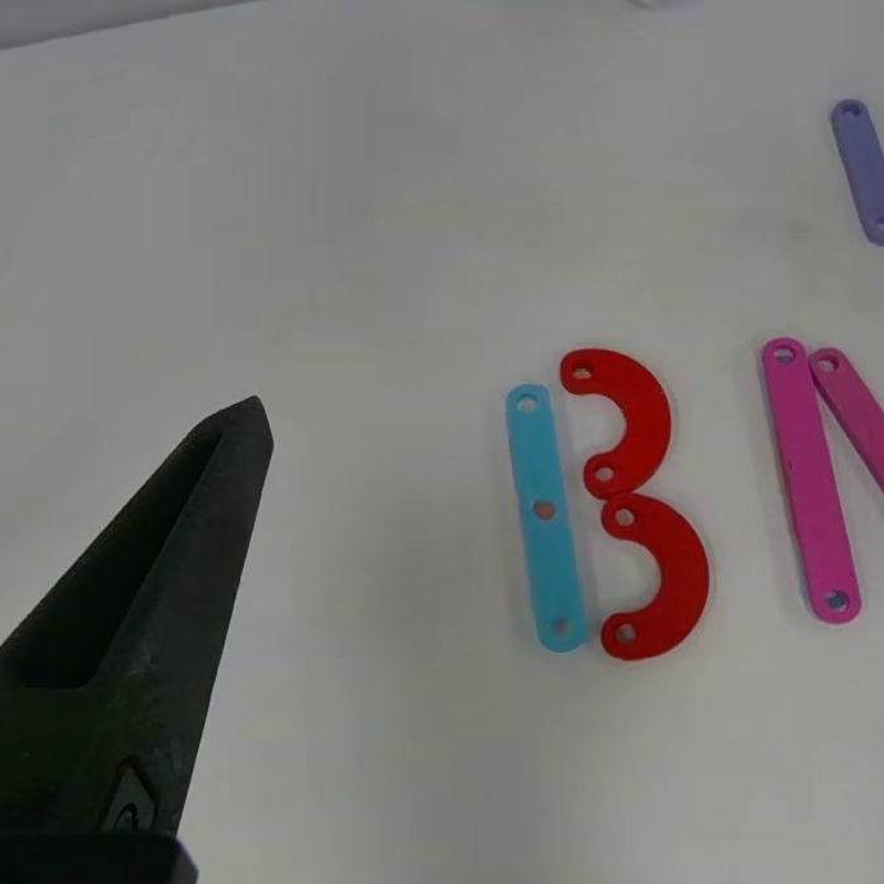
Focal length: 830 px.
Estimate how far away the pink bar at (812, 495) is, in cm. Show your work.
Actual size ≈ 13.2 cm
Edge pixels: (779, 340), (840, 622)
Size in the image = √((840 − 779)² + (622 − 340)²) = 289 px
Depth = focal length × actual size ÷ size in the image = 830 × 13.2 ÷ 289 = 37.9 cm
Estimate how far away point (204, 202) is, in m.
0.449
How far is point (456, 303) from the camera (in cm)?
41.3
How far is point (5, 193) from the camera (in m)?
0.462
